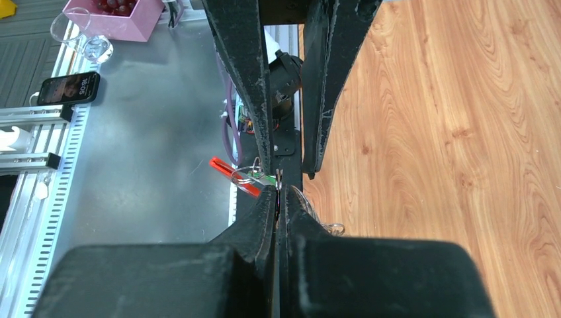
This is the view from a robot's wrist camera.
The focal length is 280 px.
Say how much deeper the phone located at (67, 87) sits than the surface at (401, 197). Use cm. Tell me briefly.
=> Just about 16.3 cm.
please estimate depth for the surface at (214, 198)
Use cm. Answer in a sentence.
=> The depth is 52.0 cm.
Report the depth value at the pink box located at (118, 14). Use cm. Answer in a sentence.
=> That's 65.2 cm.
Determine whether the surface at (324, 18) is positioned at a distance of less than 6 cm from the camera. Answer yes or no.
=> no
